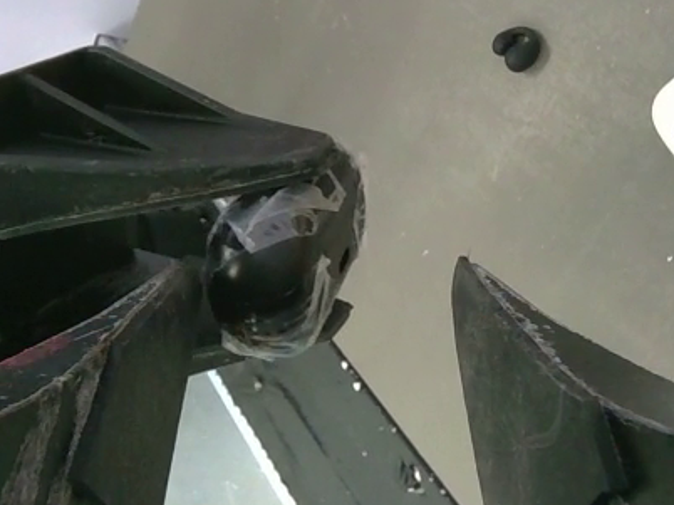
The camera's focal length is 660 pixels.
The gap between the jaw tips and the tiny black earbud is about 24.3 cm.
